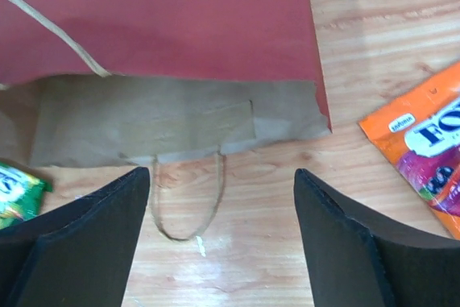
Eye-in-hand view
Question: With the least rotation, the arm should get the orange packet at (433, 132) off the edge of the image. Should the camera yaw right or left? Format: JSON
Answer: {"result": "left"}

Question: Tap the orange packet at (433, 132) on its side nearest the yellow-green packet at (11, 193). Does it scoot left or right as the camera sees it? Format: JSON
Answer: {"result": "right"}

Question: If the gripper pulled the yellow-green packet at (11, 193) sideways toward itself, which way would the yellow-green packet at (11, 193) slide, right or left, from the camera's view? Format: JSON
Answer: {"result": "right"}

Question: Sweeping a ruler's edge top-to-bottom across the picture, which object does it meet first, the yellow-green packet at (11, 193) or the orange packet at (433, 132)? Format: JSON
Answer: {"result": "the orange packet"}

